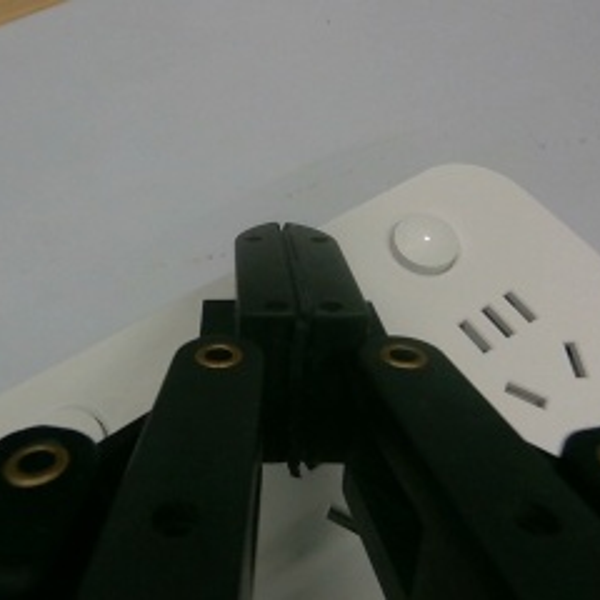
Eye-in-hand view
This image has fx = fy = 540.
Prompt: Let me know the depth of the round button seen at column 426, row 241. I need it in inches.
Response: About 5 inches

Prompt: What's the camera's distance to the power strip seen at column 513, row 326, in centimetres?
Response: About 11 centimetres

